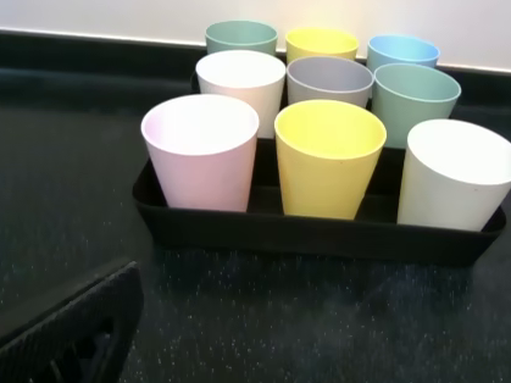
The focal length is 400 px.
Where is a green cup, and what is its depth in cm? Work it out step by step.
Pixel: (418, 103)
Endpoints: (371, 102), (452, 110)
Size in pixels = √((452 − 371)² + (110 − 102)²) = 81 px
Actual size ≈ 6.8 cm
Depth = focal length × actual size ÷ size in pixels = 400 × 6.8 ÷ 81 = 33.6 cm
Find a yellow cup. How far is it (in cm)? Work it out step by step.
Pixel: (332, 133)
Endpoints: (323, 216), (332, 100)
Size in pixels = √((332 − 323)² + (216 − 100)²) = 116 px
Actual size ≈ 8.7 cm
Depth = focal length × actual size ÷ size in pixels = 400 × 8.7 ÷ 116 = 30.0 cm
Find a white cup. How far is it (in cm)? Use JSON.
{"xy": [461, 161], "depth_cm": 29.6}
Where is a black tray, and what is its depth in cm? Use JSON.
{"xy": [259, 229], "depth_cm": 27.4}
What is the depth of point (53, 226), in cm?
29.6
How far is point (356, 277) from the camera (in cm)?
28.3
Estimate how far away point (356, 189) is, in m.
0.271
